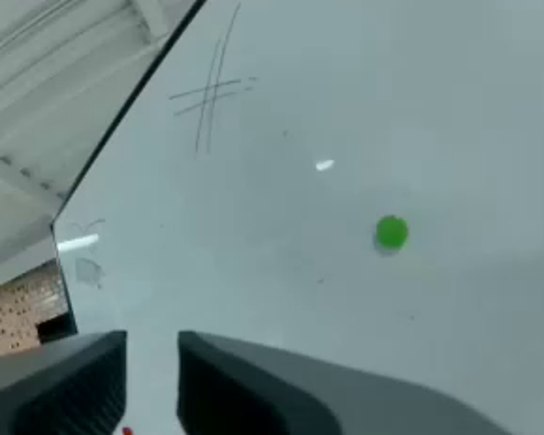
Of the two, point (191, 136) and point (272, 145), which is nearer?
point (272, 145)

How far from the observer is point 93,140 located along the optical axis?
210.3cm

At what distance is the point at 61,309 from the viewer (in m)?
2.371

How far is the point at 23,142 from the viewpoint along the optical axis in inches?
63.32

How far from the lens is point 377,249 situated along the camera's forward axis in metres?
0.324

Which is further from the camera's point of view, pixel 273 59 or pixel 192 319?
pixel 192 319

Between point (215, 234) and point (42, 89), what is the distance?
6.254 ft

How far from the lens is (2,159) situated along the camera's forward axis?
5.211 feet

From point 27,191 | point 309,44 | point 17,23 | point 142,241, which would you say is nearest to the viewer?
point 309,44

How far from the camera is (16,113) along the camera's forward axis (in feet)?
4.430

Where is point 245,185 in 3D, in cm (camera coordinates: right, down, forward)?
(-3.5, -4.3, 39.5)

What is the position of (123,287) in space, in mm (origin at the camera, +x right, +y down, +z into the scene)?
(-292, 152, 524)

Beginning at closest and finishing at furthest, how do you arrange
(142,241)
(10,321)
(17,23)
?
(142,241) < (17,23) < (10,321)

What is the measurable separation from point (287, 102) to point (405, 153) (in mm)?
155

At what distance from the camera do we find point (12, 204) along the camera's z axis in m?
2.059

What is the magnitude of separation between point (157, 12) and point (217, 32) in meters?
1.322

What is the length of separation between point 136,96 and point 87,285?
1.565 feet

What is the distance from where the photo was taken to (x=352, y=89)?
33.1 centimetres

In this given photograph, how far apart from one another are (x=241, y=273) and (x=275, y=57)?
30.0 cm

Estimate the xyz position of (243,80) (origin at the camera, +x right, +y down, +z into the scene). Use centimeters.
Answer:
(-3.1, -19.8, 39.4)

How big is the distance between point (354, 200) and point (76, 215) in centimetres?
66.0

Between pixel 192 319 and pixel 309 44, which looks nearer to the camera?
pixel 309 44

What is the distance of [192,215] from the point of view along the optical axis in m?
0.437
